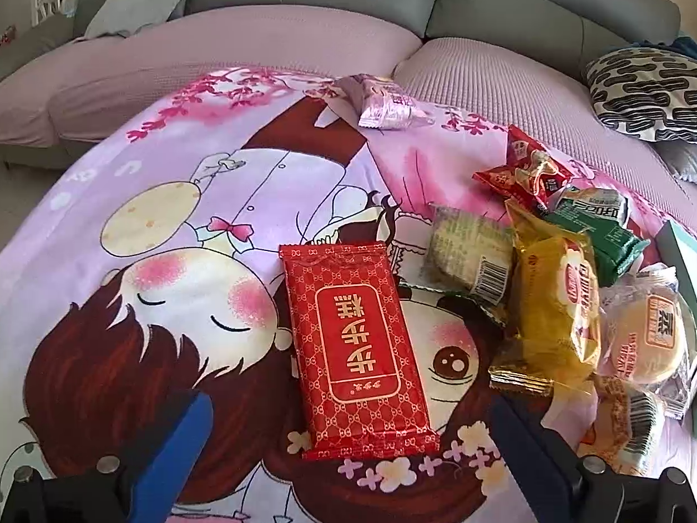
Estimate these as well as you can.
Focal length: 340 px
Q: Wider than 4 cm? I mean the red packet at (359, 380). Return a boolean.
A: true
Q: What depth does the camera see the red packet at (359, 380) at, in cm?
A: 14.6
